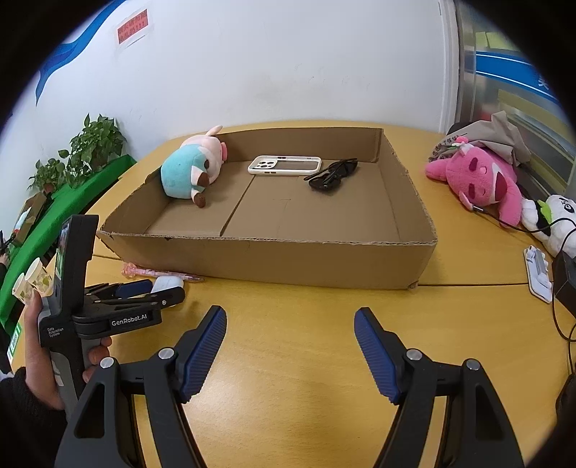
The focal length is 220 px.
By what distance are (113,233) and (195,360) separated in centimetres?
24.5

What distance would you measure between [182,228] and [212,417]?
287mm

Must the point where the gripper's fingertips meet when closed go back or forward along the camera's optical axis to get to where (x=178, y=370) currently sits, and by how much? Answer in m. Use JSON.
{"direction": "back", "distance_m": 0.062}

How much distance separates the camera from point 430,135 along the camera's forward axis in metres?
0.661

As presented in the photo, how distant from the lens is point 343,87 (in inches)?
26.99

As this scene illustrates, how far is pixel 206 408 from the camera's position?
157 mm

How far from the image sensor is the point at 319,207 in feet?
1.120

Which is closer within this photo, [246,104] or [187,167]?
[187,167]

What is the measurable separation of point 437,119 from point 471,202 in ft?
2.184

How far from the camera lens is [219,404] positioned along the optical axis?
0.527 feet

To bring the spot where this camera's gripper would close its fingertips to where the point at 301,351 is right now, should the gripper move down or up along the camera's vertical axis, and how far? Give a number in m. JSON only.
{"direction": "down", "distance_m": 0.061}

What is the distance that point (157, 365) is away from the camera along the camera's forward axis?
65mm

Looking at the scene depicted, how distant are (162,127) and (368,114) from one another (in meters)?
1.000

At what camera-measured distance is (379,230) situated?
11.56 inches

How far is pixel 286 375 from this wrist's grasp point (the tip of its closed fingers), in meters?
0.094

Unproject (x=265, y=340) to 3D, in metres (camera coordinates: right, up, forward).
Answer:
(-0.024, -0.091, 0.207)

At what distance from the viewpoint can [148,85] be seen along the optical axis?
0.697 m

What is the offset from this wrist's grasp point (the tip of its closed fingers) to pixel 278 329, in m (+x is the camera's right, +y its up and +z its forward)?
(-0.013, -0.045, 0.086)

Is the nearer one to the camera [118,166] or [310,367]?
[310,367]

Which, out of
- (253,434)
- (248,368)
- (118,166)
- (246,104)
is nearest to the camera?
(253,434)

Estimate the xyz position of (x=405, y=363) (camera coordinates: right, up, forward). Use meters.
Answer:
(0.046, -0.045, 0.070)

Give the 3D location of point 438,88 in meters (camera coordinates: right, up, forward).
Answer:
(0.615, 0.669, 0.571)

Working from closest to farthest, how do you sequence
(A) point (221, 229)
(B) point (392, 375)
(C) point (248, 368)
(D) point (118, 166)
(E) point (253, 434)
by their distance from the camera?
(B) point (392, 375)
(E) point (253, 434)
(C) point (248, 368)
(A) point (221, 229)
(D) point (118, 166)

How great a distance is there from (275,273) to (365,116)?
0.848 meters

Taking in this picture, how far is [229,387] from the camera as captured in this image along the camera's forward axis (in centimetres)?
17.3

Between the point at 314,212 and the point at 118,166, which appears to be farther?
the point at 118,166

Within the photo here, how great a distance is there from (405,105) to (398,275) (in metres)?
0.863
